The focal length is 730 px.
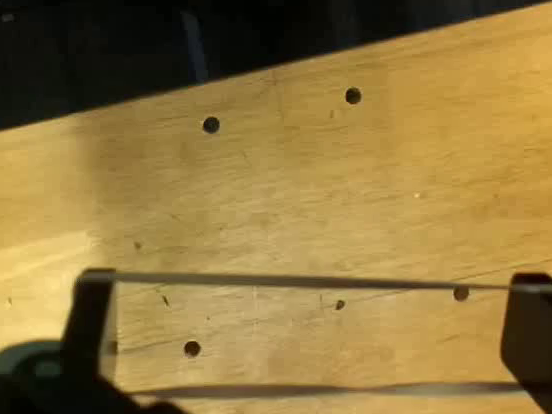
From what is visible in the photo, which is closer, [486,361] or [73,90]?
[486,361]

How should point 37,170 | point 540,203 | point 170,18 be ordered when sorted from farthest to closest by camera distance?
1. point 170,18
2. point 540,203
3. point 37,170

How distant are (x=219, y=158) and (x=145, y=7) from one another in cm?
85.8

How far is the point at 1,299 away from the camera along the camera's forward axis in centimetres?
42.6

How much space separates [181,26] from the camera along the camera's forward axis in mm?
1215

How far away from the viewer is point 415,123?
43.2cm

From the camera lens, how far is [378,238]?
443 millimetres

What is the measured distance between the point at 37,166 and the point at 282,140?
0.143m

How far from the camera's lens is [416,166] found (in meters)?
0.437

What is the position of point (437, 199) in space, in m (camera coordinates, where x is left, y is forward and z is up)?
(-0.092, 0.442, 0.004)

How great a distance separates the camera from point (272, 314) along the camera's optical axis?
0.445 meters

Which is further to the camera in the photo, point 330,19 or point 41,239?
point 330,19

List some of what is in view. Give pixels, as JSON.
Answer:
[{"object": "band", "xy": [291, 282]}]

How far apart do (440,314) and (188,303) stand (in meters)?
0.150

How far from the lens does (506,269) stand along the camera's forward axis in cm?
45.4

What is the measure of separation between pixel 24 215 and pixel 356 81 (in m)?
0.208

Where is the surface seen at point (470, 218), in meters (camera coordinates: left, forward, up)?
(-0.111, 0.446, -0.007)

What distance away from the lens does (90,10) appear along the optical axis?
1.198 m
